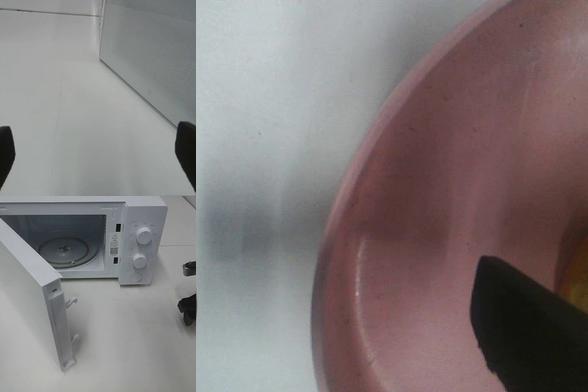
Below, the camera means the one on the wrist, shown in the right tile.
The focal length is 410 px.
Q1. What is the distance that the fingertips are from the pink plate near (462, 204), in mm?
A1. 53

